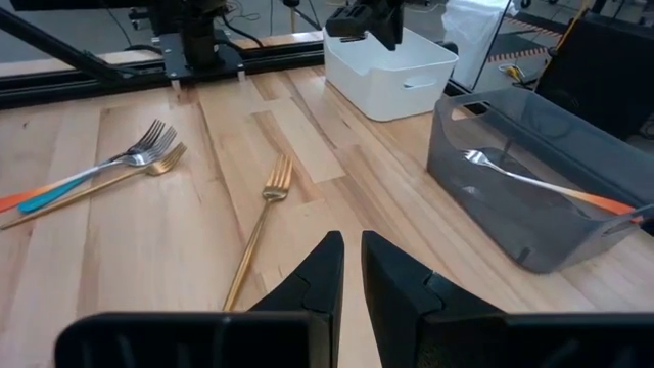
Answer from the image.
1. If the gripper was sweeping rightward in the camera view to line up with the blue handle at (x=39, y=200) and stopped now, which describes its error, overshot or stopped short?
overshot
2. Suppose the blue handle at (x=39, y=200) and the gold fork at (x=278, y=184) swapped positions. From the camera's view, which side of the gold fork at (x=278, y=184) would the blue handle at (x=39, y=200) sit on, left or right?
right
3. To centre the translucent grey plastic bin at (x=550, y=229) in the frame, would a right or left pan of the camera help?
right
